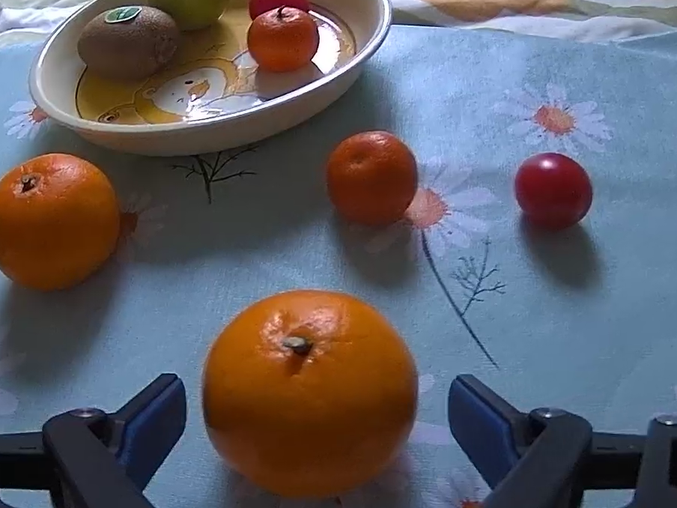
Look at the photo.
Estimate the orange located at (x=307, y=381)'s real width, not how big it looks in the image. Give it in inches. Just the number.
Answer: 2.0
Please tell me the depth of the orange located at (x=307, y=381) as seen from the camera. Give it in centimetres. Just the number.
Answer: 11.7
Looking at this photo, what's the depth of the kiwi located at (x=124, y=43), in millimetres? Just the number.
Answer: 274
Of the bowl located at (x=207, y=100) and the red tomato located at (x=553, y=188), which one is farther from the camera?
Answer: bowl
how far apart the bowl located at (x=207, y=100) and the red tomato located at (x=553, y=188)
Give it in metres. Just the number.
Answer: 0.174
